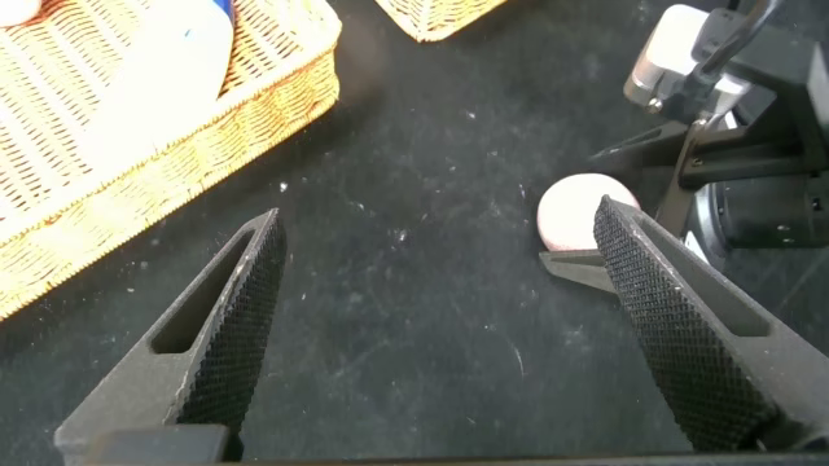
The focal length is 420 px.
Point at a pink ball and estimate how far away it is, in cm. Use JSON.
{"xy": [571, 199], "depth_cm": 28.8}
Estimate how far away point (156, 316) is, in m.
0.261
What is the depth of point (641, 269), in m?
0.099
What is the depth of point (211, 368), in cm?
7.2
